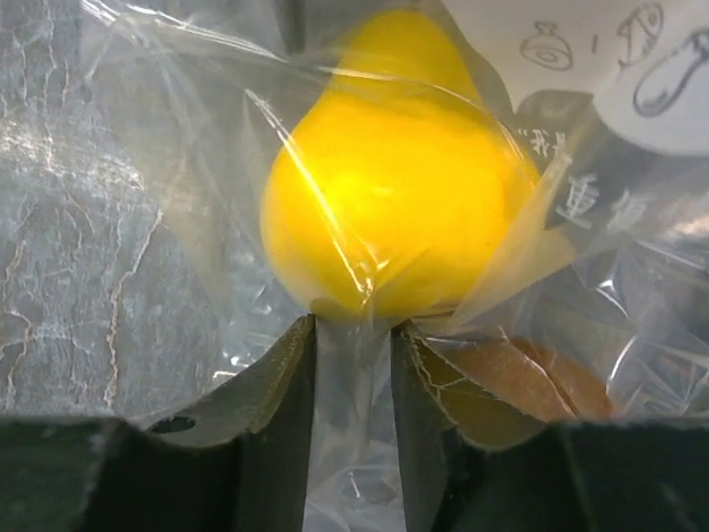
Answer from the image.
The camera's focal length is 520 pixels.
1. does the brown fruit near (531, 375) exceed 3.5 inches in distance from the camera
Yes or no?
Yes.
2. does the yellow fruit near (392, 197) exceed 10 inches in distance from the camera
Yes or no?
No.
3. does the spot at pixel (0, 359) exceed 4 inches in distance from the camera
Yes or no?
Yes.
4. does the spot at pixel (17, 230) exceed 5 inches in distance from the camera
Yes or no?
Yes.
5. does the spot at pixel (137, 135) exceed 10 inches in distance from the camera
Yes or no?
No.
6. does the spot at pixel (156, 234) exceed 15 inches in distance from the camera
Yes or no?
No.
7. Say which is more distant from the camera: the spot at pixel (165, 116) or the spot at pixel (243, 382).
The spot at pixel (165, 116).
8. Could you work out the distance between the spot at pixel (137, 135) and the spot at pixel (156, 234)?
1.3 inches.
